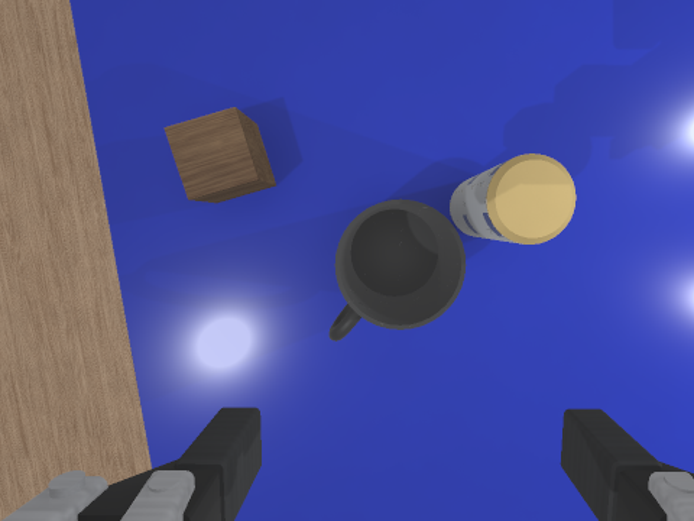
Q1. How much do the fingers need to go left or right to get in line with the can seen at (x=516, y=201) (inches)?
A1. Looks like 2.8 inches to the right.

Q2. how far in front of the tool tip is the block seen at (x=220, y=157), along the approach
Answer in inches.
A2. Around 8.9 inches forward.

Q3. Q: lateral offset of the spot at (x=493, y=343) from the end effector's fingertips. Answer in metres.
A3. I'd say 0.096 metres to the right.

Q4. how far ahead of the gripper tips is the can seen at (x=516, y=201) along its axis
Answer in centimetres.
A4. 15.0 centimetres from the fingertips.

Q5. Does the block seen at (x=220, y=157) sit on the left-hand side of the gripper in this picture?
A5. Yes

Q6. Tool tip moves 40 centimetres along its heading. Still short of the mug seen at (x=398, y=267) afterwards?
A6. No

